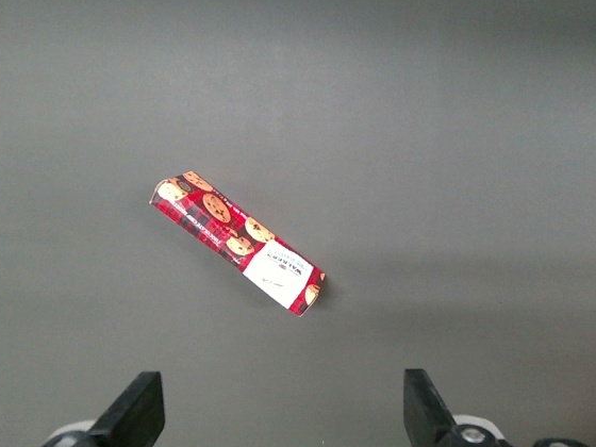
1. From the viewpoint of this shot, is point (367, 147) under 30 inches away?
Yes
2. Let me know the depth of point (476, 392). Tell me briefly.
From the viewpoint of this photo, point (476, 392) is 24.0 inches away.
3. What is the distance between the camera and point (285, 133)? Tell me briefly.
Looking through the camera, point (285, 133) is about 21.5 inches away.
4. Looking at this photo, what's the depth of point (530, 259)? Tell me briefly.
Seen from the camera, point (530, 259) lies at a depth of 22.3 inches.
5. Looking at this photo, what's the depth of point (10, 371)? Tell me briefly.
Along the camera's viewing axis, point (10, 371) is 24.3 inches out.
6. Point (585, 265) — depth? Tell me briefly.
The camera is separated from point (585, 265) by 22.2 inches.
